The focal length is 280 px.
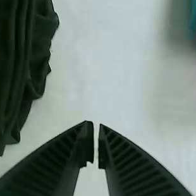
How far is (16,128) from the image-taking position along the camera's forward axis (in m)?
0.196

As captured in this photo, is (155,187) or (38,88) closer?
(155,187)

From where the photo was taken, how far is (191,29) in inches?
8.53

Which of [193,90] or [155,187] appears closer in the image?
[155,187]

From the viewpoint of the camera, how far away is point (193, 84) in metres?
0.218

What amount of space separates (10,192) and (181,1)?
0.192 meters

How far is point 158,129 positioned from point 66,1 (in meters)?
0.120

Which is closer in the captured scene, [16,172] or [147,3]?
[16,172]

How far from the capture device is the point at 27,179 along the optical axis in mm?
94

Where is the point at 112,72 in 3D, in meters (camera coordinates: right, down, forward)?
(0.011, -0.019, 0.215)

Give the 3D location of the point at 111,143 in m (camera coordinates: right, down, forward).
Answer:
(0.006, 0.018, 0.115)

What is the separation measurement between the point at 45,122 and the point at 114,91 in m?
0.056

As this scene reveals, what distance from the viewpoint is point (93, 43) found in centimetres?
21.5

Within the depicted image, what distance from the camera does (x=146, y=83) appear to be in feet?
0.708

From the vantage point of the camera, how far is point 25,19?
0.623 ft

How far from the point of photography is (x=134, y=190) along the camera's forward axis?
89 mm

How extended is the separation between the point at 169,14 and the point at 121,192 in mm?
168

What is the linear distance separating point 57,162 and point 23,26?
0.377 feet

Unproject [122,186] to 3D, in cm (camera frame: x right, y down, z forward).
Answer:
(0.8, 2.8, 9.2)

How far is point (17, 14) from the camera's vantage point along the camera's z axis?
189 mm

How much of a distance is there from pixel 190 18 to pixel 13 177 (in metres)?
0.173
